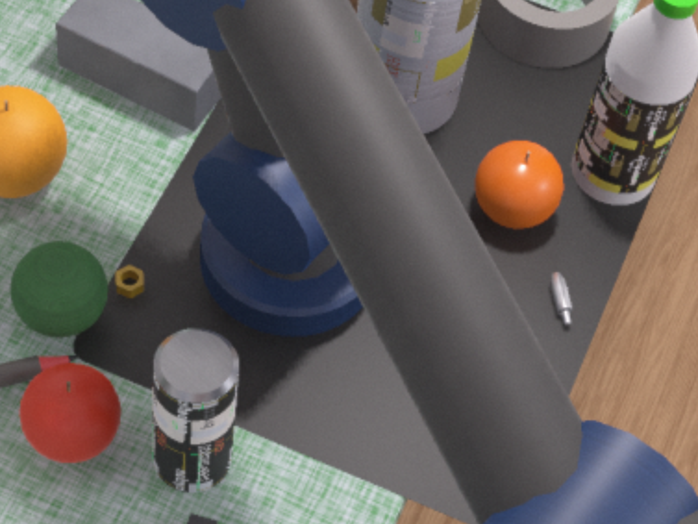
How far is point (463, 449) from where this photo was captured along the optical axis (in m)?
0.973

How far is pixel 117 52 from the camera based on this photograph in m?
1.359

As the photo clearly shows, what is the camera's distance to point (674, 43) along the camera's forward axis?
1.251 m

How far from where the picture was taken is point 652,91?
50.11 inches

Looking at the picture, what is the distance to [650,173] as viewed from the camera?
136.2 centimetres

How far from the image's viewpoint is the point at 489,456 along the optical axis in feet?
3.162

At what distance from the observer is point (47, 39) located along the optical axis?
1.423 metres

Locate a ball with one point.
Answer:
[58, 289]

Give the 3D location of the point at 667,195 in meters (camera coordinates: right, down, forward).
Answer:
(0.448, -0.094, 2.569)

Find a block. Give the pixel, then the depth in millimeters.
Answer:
(136, 56), 1358 millimeters

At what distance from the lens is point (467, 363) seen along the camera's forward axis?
975 mm

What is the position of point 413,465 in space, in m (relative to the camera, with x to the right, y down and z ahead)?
(0.044, 0.140, 1.251)
